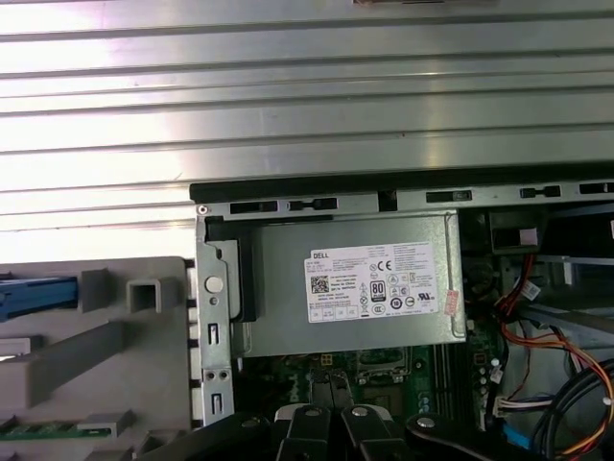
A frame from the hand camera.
How far does the camera sit from the stand @ (86, 345) (mm)? Return JSON.
Answer: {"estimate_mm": 305}
Estimate depth: the surface at (299, 122). Use mm. Return JSON.
Answer: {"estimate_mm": 384}
Tell me the distance from the viewpoint to the surface at (361, 250). Use mm. Return JSON.
Answer: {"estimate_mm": 223}
Depth check: which is nearer the camera, the surface at (502, 336) or the surface at (503, 183)? Return JSON.
Answer: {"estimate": "surface at (503, 183)"}
Give an estimate of the distance between the surface at (502, 336) and the power supply @ (354, 292). Use mm. Return JSON.
Answer: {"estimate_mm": 199}
Does the power supply @ (354, 292) fall at a range of less than 280 mm from the camera? Return JSON.
Answer: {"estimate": true}
Estimate depth: the surface at (77, 202). Use mm. Return JSON.
Answer: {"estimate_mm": 377}
Does the surface at (83, 85) lie beyond 900 mm of the camera? Return JSON.
Answer: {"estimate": false}
